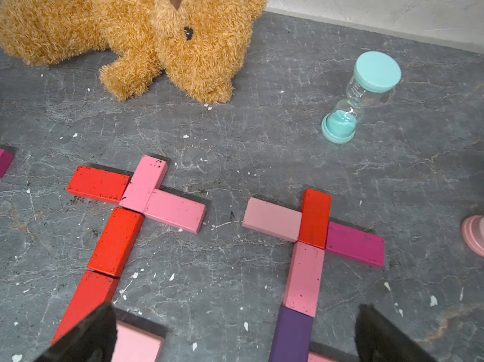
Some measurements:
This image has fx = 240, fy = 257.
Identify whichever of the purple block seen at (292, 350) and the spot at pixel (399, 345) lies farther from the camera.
In this photo, of the purple block seen at (292, 350) and the spot at pixel (399, 345), the more distant one is the purple block seen at (292, 350).
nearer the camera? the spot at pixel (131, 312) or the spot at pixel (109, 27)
For the spot at pixel (131, 312) versus the spot at pixel (109, 27), closer to the camera is the spot at pixel (131, 312).
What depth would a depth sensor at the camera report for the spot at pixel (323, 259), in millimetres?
From the lens, the spot at pixel (323, 259) is about 262 millimetres away.
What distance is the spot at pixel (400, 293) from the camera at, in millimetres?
The distance from the camera to the spot at pixel (400, 293) is 255 millimetres.
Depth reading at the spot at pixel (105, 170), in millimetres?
The spot at pixel (105, 170) lies at roughly 285 millimetres from the camera.
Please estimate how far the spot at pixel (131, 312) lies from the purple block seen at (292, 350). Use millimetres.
In the real scene, the spot at pixel (131, 312) and the purple block seen at (292, 350) are separated by 153 millimetres, point to point.
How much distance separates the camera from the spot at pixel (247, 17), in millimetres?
In camera coordinates, the spot at pixel (247, 17) has a depth of 285 millimetres.
